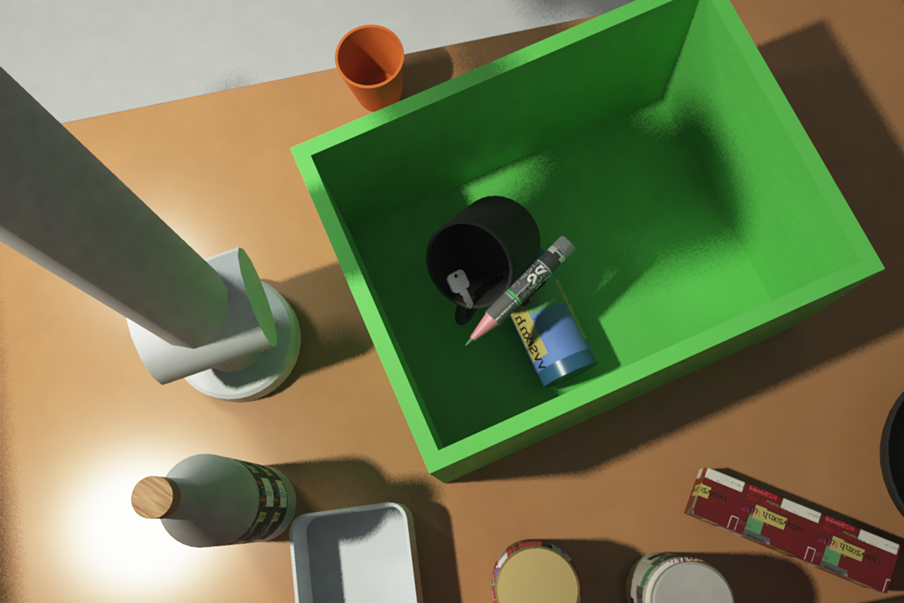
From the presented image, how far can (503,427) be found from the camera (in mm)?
727

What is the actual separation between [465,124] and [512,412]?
0.967ft

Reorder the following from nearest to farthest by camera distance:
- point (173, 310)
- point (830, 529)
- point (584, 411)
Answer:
1. point (173, 310)
2. point (584, 411)
3. point (830, 529)

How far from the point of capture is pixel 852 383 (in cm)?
93.9

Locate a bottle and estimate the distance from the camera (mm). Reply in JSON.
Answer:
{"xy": [217, 501], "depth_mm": 724}

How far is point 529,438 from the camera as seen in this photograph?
84.0 centimetres

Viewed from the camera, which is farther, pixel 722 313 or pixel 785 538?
pixel 722 313

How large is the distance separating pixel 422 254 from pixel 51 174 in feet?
1.721

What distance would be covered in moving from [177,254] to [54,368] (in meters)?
0.387

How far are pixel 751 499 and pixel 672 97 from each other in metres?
0.423

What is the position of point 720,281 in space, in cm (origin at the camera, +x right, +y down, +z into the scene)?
(28.1, -2.1, 96.6)

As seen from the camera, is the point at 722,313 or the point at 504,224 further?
the point at 722,313

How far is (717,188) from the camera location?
38.25 inches

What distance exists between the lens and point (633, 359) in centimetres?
95.2

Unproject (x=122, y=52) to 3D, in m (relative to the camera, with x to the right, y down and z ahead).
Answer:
(-0.636, -0.481, 1.782)

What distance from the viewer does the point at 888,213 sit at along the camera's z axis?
0.977m

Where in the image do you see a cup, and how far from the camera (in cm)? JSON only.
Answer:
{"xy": [371, 65], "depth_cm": 102.6}

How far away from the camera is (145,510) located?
0.645 m

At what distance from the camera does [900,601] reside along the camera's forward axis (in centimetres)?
101.0
